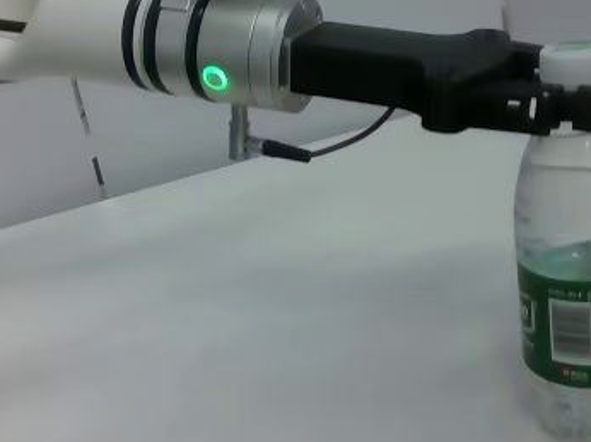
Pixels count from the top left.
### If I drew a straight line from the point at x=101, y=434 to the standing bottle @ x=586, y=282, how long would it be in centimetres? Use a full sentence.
The point at x=101, y=434 and the standing bottle @ x=586, y=282 are 27.8 centimetres apart.

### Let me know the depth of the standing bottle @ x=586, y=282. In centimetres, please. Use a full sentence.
Looking through the camera, the standing bottle @ x=586, y=282 is about 44.5 centimetres away.

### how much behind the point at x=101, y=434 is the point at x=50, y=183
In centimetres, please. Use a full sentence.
How much farther the point at x=50, y=183 is than the point at x=101, y=434 from the camera: 33.7 centimetres.

